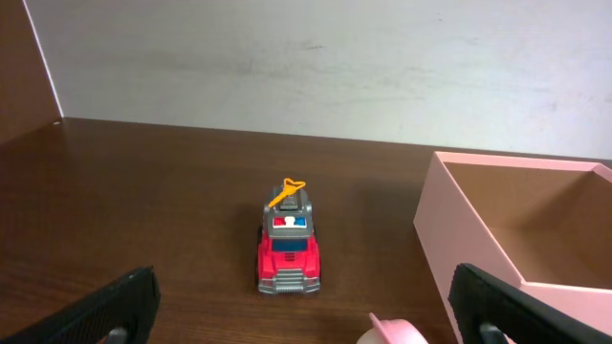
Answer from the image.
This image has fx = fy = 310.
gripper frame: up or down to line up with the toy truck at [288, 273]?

Down.

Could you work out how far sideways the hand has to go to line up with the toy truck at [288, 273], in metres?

Left 0.017 metres.

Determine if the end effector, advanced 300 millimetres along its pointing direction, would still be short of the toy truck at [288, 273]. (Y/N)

N.

